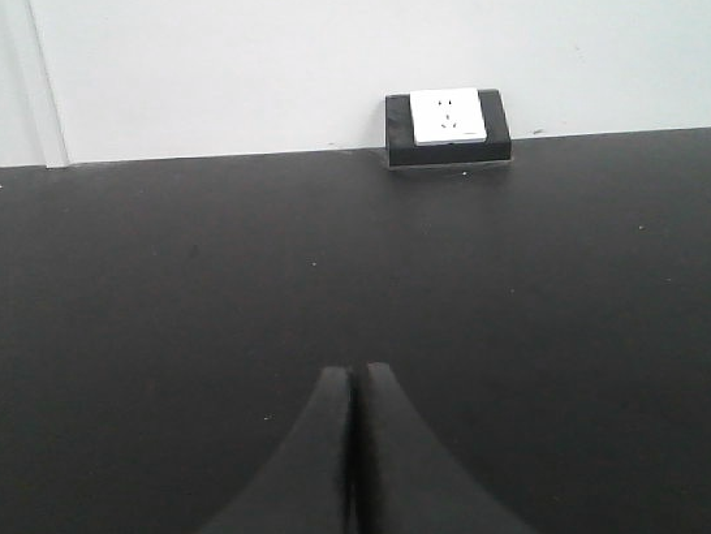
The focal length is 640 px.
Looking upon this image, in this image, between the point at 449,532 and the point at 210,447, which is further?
the point at 210,447

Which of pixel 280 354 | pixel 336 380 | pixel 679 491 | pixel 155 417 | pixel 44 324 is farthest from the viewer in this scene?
pixel 44 324

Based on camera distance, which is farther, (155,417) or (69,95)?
(69,95)

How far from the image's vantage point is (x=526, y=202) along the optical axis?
2.142 feet

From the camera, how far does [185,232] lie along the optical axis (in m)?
0.63

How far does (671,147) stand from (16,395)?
0.74 m

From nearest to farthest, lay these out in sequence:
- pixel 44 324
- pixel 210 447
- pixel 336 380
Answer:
pixel 336 380
pixel 210 447
pixel 44 324

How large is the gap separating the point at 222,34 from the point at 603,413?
0.64 m

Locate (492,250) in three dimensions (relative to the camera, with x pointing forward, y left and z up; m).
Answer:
(0.556, -0.120, 0.014)

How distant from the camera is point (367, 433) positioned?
9.4 cm

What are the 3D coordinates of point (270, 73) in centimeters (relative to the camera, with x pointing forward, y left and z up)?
(81.2, 10.9, 24.9)

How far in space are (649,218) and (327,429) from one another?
0.58 meters

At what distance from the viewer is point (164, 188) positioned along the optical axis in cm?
74.5

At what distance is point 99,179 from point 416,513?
79.5cm

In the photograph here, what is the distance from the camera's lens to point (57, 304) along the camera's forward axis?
0.51m

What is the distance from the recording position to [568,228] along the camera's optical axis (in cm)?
58.7

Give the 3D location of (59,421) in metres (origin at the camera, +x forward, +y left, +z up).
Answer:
(0.381, 0.175, -0.091)

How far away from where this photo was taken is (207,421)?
37.4 cm

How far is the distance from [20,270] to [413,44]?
20.55 inches

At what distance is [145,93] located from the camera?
81.8 cm

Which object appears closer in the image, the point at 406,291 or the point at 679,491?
the point at 679,491

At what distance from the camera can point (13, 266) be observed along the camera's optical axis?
0.57m

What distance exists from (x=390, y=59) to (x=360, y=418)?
0.77 metres
